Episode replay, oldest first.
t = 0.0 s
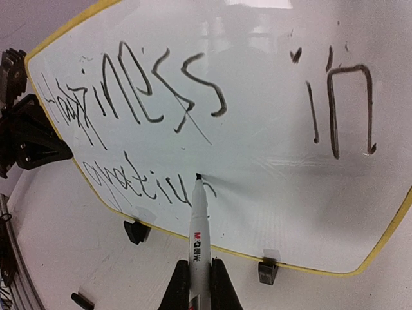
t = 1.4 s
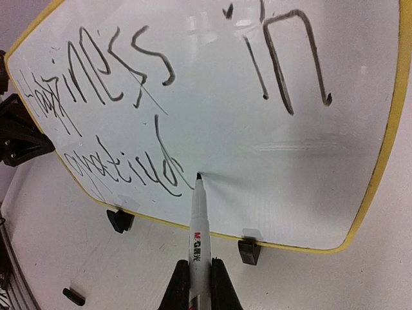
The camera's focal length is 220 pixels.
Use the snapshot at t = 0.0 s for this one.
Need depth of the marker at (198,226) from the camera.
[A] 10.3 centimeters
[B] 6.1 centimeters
[A]
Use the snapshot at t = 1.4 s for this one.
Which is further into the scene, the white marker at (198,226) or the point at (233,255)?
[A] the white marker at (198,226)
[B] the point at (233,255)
[B]
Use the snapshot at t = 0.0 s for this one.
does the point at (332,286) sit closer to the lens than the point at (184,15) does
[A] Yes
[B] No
[B]
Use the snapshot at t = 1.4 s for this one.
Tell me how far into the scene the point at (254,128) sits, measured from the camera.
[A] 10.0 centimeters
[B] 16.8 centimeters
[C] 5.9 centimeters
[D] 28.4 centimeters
[A]
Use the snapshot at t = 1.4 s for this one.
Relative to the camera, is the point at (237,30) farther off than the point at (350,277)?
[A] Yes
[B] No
[B]
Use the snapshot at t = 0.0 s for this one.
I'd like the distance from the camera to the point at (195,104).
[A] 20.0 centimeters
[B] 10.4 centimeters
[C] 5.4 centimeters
[B]
